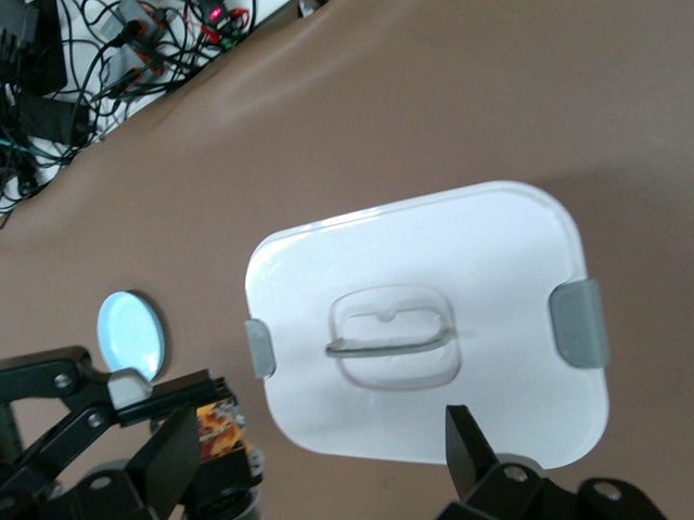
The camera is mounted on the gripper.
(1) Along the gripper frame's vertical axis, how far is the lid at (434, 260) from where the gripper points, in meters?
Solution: up: 0.038m
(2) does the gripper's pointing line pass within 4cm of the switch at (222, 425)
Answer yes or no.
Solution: no
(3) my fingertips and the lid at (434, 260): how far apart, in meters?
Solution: 0.221m
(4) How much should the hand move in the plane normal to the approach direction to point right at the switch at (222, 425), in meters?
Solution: left: 0.062m, down: 0.045m
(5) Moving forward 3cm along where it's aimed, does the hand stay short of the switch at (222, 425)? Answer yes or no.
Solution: yes
